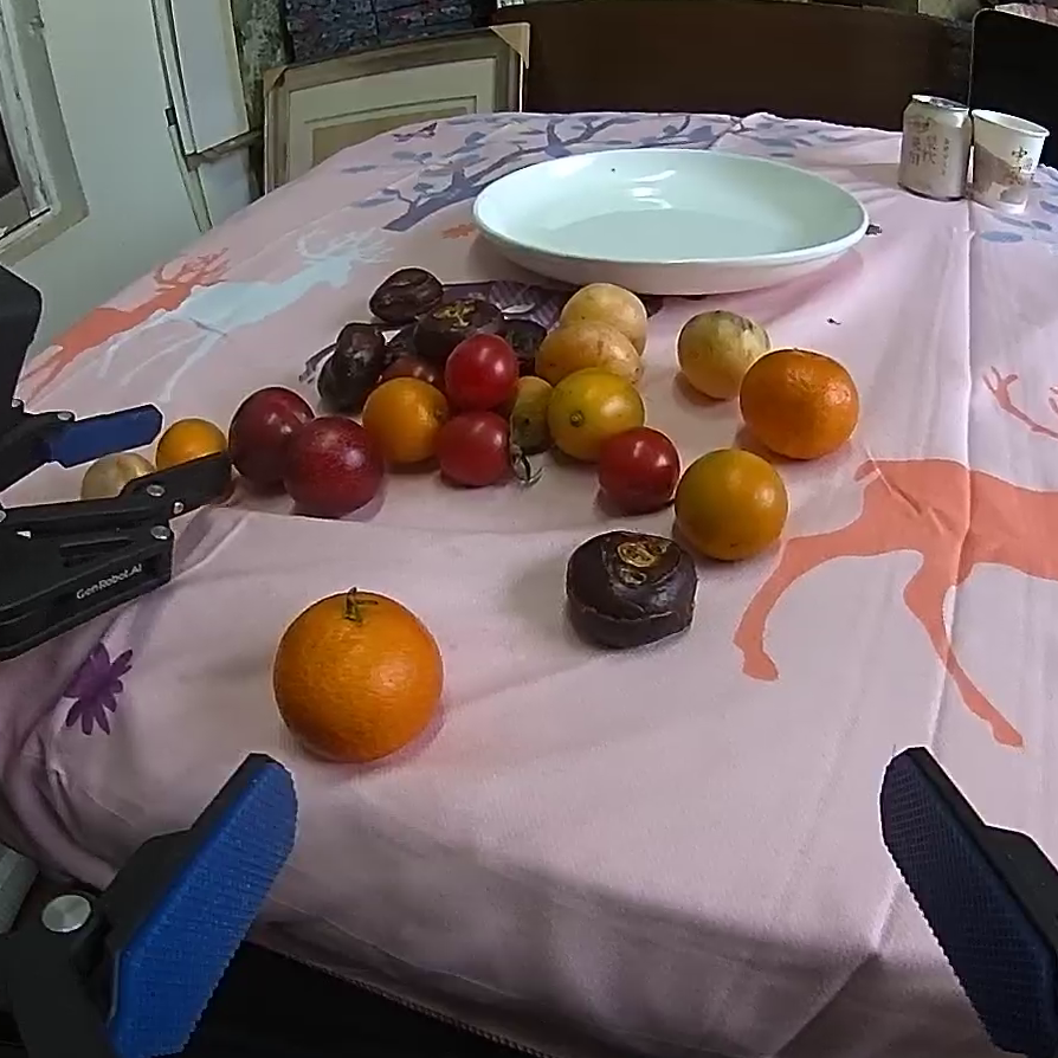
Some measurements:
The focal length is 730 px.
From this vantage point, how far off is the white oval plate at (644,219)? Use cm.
approx. 48.0 centimetres
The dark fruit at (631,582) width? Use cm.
approx. 3.9 centimetres
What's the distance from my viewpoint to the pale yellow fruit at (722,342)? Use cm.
approx. 29.6 centimetres
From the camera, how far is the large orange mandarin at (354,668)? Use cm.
approx. 16.8 centimetres
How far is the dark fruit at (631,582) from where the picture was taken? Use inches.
approx. 8.3 inches
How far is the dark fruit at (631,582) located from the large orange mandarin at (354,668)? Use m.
approx. 0.083 metres
